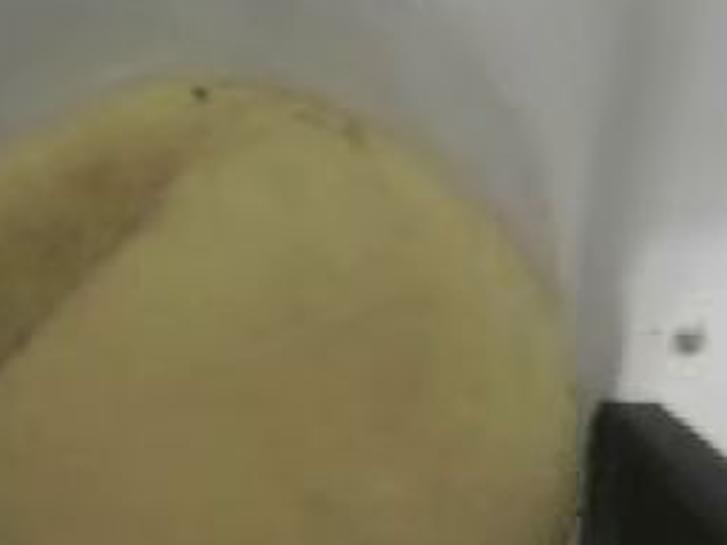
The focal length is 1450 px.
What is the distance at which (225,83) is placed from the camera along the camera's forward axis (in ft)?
0.374

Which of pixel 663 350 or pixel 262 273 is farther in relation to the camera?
pixel 663 350

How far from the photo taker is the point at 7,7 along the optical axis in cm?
11.5

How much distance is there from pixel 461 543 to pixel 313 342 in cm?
1.8

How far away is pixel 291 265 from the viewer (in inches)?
4.09

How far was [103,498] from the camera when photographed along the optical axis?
0.101m

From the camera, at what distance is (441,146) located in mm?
121

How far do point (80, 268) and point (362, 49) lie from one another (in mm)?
30

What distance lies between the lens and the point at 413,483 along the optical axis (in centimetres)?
10.5

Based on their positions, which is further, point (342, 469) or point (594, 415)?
point (594, 415)

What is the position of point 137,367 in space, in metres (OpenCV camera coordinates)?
(-0.016, 0.007, 0.102)

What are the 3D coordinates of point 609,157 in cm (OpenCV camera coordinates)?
(2.0, -1.0, 12.3)

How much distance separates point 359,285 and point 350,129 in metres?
0.015

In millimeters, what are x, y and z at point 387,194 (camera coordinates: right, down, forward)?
(2, -6, 108)

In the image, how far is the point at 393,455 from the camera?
10.4 centimetres

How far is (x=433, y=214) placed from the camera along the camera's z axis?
0.360 feet

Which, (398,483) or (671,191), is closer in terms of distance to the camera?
(398,483)

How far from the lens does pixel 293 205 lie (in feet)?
0.344

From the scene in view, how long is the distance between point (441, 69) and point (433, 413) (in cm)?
3.0

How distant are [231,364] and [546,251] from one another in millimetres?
36
